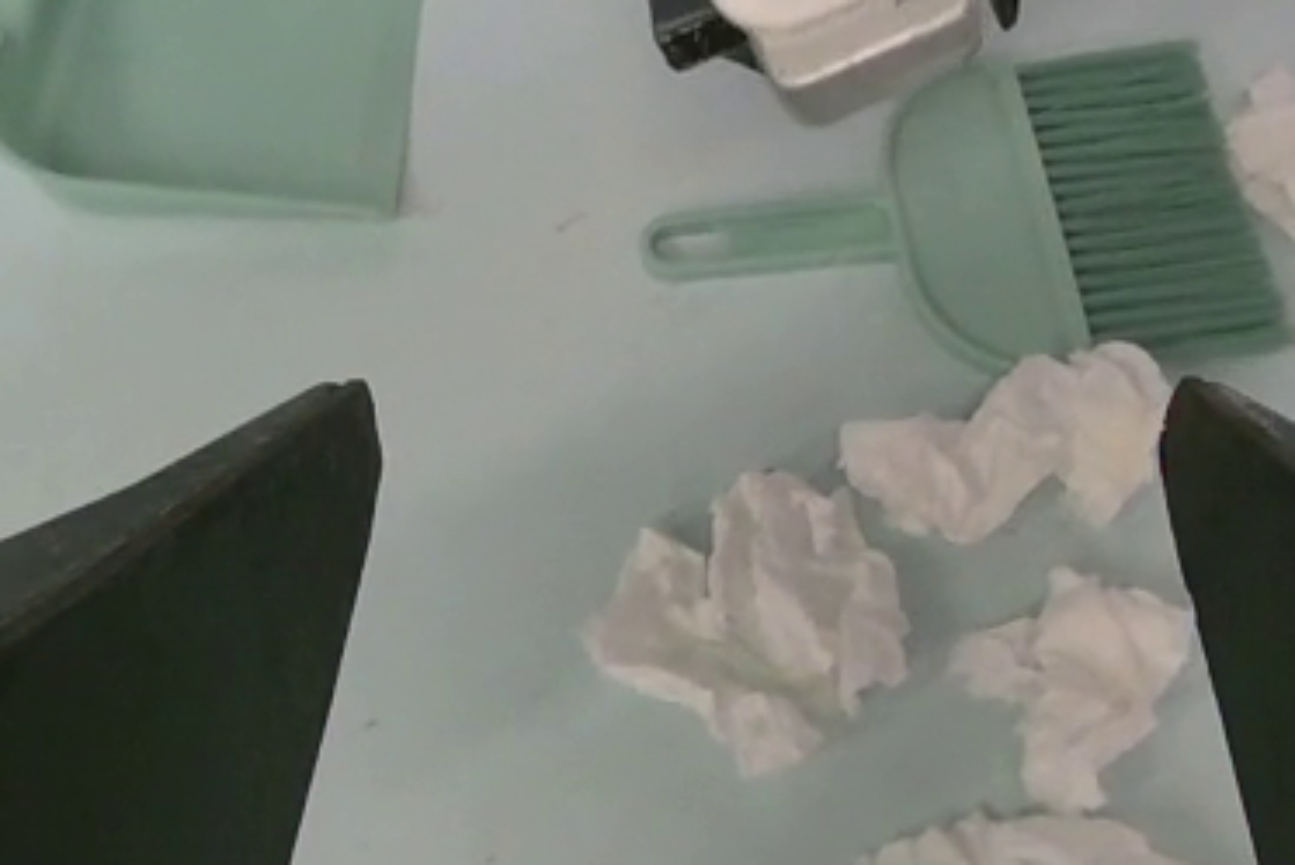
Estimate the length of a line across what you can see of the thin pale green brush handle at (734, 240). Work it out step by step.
Physical size ≈ 8.1 cm
Endpoints: (642, 249), (895, 225)
Size in pixels = sqrt((895 - 642)^2 + (249 - 225)^2) = 254 px
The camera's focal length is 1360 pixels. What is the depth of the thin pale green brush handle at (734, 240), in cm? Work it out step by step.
Depth = focal length * physical size / size in pixels = 1360 * 8.1 / 254 = 43.4 cm
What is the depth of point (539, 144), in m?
0.45
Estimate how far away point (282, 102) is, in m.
0.45
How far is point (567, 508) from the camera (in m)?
0.39
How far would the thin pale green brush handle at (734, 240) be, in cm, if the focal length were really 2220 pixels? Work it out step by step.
Depth = focal length * physical size / size in pixels = 2220 * 8.1 / 254 = 70.8 cm
